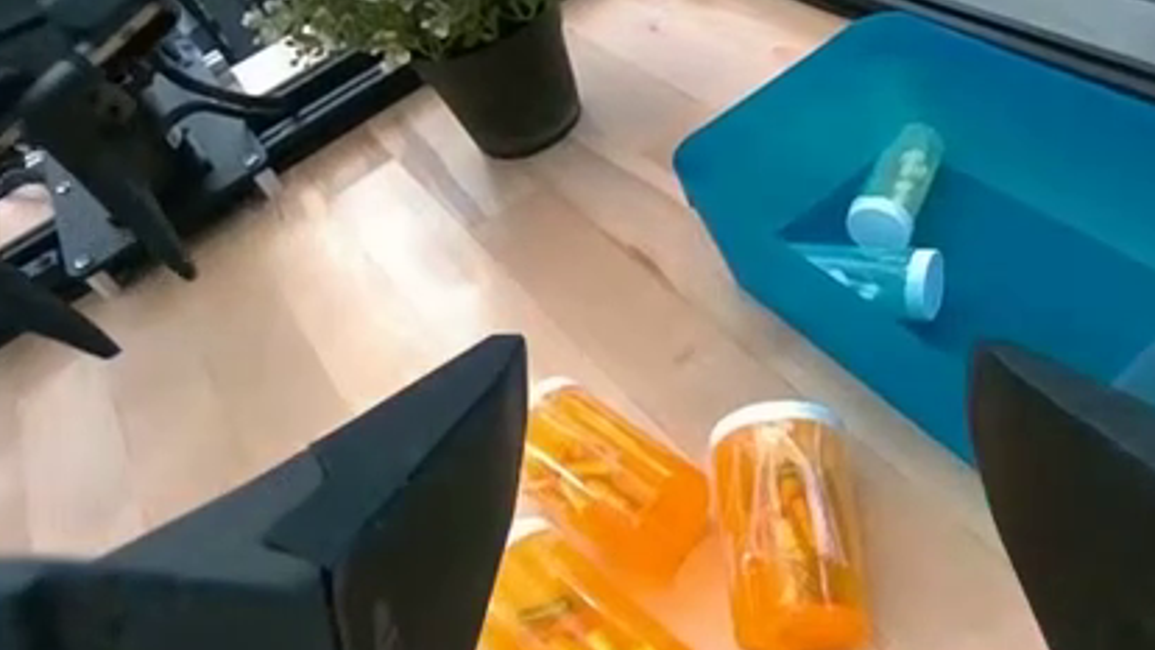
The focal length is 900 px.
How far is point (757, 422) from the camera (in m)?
0.286
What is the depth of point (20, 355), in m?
0.509
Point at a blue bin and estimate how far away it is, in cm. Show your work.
Pixel: (1108, 210)
Endpoints: (902, 411), (1031, 63)
Span in pixels = √((1031 − 902)² + (411 − 63)²) = 371 px
Real span ≈ 14.3 cm
Depth = focal length × real span ÷ span in pixels = 900 × 14.3 ÷ 371 = 34.7 cm
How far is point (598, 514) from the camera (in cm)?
29.6
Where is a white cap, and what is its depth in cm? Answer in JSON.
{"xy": [880, 224], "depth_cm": 37.2}
